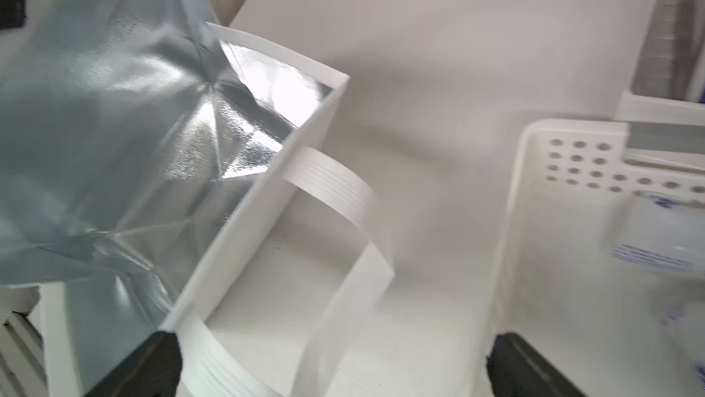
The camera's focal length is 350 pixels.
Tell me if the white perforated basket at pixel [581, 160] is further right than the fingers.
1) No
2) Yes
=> 2
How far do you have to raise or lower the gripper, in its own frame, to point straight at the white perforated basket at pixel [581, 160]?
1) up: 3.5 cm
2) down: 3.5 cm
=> 2
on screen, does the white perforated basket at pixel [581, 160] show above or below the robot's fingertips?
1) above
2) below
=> 1
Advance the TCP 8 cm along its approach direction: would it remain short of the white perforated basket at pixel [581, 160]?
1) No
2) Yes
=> 2
